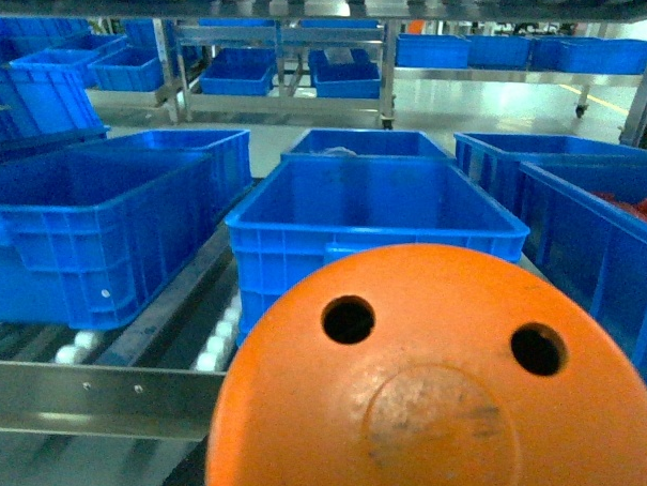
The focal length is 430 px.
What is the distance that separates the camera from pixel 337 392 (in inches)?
2.82

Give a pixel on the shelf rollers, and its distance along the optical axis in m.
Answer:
[215, 345], 0.536 m

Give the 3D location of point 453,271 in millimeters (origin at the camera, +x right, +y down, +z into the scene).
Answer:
(26, 6, 86)

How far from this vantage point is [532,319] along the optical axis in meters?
0.078

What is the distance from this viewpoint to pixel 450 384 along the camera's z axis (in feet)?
0.230

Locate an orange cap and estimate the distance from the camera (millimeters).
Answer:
(437, 388), 70 millimeters

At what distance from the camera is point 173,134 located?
52.17 inches

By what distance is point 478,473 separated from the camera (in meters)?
0.062

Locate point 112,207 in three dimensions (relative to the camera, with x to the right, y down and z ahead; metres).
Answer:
(-0.246, -0.042, 0.513)

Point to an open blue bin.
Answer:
(375, 219)

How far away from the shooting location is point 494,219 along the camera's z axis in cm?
51.7

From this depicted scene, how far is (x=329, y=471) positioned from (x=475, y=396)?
26 millimetres

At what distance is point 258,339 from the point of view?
8.2 centimetres

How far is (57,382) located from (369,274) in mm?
508

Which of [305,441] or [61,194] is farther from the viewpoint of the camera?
[61,194]

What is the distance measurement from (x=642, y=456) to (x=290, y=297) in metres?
0.065

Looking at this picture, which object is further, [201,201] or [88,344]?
[201,201]

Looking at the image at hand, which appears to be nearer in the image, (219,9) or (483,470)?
(483,470)

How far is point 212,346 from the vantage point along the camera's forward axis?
0.536 metres

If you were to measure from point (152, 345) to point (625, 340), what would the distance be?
56.3 centimetres
